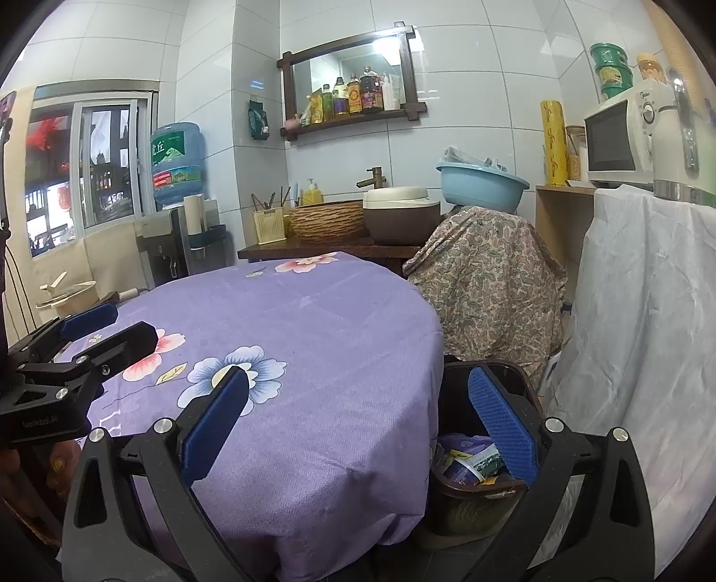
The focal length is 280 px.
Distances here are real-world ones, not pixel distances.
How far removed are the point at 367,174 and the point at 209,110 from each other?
88.4 centimetres

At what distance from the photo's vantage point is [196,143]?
100.7 centimetres

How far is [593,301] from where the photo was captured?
16.75 inches

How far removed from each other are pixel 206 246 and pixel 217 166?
0.395 m

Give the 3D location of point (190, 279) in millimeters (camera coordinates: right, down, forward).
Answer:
(-465, -29, 663)

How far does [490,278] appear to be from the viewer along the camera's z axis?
78.0 cm

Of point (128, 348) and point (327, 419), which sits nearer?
point (128, 348)

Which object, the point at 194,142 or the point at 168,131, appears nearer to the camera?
the point at 168,131

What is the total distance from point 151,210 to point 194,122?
51.4 cm

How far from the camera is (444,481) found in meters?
0.290

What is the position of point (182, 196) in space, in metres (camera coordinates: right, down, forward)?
(-0.811, -0.430, 1.029)

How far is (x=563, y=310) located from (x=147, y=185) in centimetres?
198.7

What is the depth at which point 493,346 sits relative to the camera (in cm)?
81.9

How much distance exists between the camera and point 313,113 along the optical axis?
1.158 meters

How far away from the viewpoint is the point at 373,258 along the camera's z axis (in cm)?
91.1

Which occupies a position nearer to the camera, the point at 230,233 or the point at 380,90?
the point at 380,90

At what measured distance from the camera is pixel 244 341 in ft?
1.223

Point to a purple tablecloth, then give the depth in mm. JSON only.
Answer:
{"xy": [313, 323], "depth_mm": 410}
